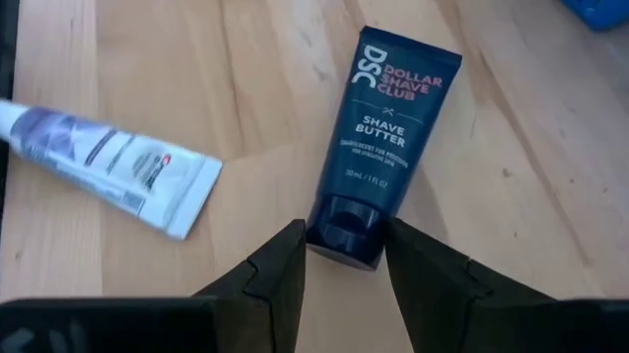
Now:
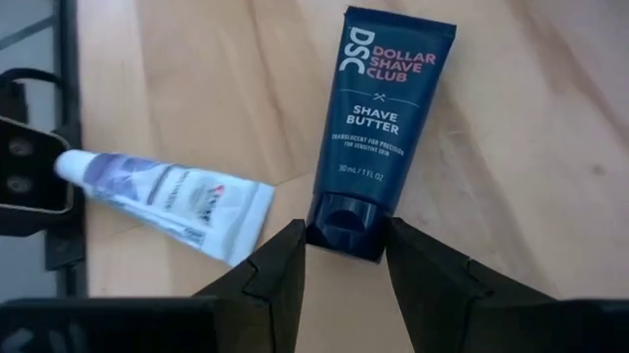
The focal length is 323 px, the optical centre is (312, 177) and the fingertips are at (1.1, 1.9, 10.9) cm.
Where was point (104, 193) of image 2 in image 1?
[35, 149]
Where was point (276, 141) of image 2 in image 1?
[229, 119]
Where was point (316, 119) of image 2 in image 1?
[273, 104]
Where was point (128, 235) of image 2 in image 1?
[57, 200]
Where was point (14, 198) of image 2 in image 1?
out of view
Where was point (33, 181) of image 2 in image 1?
out of view
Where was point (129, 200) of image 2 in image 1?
[65, 158]
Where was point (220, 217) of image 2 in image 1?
[164, 185]
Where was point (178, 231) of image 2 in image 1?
[117, 194]
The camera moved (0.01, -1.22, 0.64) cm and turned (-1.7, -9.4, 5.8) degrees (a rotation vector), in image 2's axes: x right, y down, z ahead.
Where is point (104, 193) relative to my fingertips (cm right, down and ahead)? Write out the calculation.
In image 1: (35, 149)
Lens distortion: small
With the camera's turn undone = (35, 149) rotated by (1.7, 9.4, -5.8) degrees = (114, 166)
Disparity in y = 166 - 193 = -27 px
Pixels from centre = 166 - 177 = -11 px
Depth = (focal length * move down - pixels from centre * move ahead) / disparity = (323 * (-1.22) - (-11) * 0.64) / (-27) = (-394.06 - (-7.04)) / (-27) = -387.02 / (-27) = 14.3 cm
Right of the camera = (x - centre x) * depth / focal length = (104 - 312) * 14.3 / 323 = -9.2 cm
Down from the camera = (y - centre y) * depth / focal length = (193 - 177) * 14.3 / 323 = 0.7 cm
Offset = (right, down, depth) - fingertips = (-9.2, 0.7, 14.3) - (1.1, 1.9, 10.9) = (-10.3, -1.2, 3.4) cm
Between the fingers? no
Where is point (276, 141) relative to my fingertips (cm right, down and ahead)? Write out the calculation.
In image 1: (229, 119)
Lens distortion: small
With the camera's turn undone = (229, 119) rotated by (1.7, 9.4, -5.8) degrees = (278, 117)
Disparity in y = 117 - 141 = -24 px
Pixels from centre = 117 - 177 = -60 px
Depth = (focal length * move down - pixels from centre * move ahead) / disparity = (323 * (-1.22) - (-60) * 0.64) / (-24) = (-394.06 - (-38.4)) / (-24) = -355.66 / (-24) = 14.8 cm
Right of the camera = (x - centre x) * depth / focal length = (276 - 312) * 14.8 / 323 = -1.6 cm
Down from the camera = (y - centre y) * depth / focal length = (141 - 177) * 14.8 / 323 = -1.6 cm
Offset = (right, down, depth) - fingertips = (-1.6, -1.6, 14.8) - (1.1, 1.9, 10.9) = (-2.7, -3.5, 3.9) cm
Between the fingers? no
